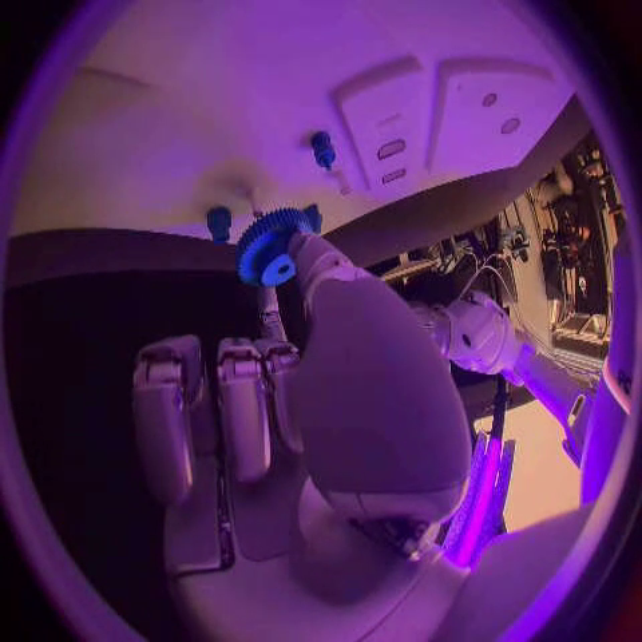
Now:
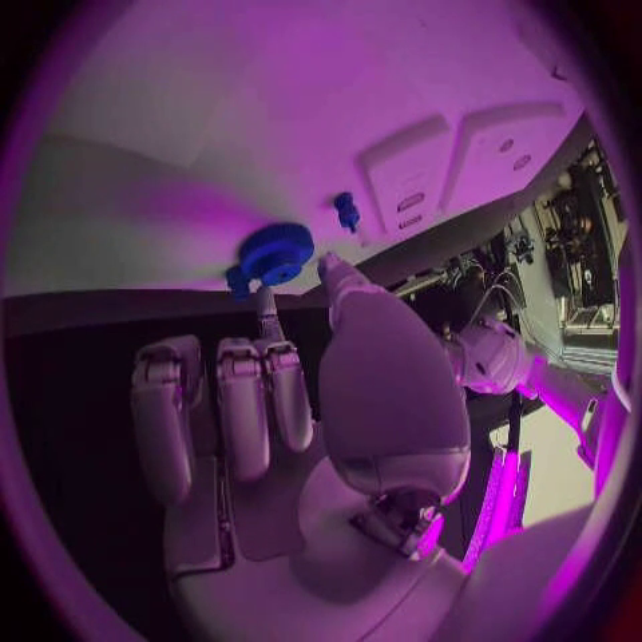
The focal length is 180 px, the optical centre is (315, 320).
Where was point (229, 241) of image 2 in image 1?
[209, 178]
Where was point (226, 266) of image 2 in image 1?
[207, 208]
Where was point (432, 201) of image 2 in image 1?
[415, 154]
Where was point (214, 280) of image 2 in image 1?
[196, 223]
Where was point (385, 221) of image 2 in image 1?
[366, 170]
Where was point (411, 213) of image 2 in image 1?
[393, 164]
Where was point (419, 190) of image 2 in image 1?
[399, 137]
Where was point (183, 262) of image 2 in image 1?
[166, 200]
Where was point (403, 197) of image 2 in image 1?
[382, 142]
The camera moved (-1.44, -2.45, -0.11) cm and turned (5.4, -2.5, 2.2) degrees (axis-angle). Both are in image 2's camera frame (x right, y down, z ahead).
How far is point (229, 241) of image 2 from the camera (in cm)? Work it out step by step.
Match in image 1: (209, 178)
Lens distortion: too large to triangulate
Depth ≈ 11.1 cm
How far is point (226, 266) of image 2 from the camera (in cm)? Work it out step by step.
Match in image 1: (207, 208)
Lens distortion: too large to triangulate
Depth ≈ 13.9 cm
